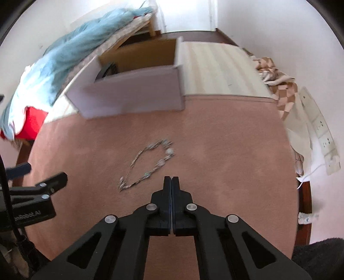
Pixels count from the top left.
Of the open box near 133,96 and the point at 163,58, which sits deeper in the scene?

point at 163,58

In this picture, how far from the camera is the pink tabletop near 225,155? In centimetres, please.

14

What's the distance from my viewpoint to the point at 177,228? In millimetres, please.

65

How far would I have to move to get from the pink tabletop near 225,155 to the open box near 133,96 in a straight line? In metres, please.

0.14

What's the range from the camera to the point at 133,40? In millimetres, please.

1693

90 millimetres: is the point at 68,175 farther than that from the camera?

Yep

